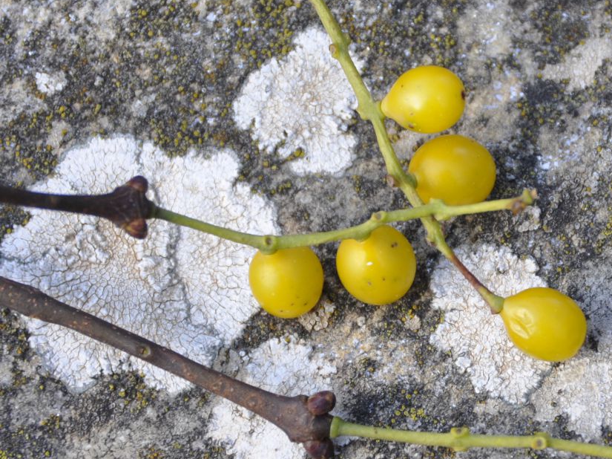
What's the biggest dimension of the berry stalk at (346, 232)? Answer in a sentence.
A ruler laid along the berry stalk at (346, 232) would read about 3.6 centimetres.

